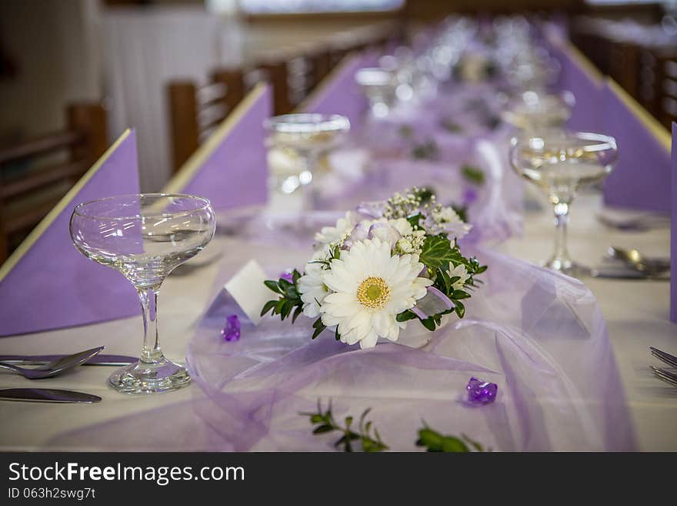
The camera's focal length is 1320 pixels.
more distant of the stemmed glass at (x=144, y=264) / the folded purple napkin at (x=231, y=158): The folded purple napkin
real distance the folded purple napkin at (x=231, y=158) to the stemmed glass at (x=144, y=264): 53 cm
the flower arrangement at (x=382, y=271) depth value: 78 cm
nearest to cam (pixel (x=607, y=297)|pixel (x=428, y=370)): Pixel (x=428, y=370)
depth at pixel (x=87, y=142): 149 cm
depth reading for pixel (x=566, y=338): 82 cm
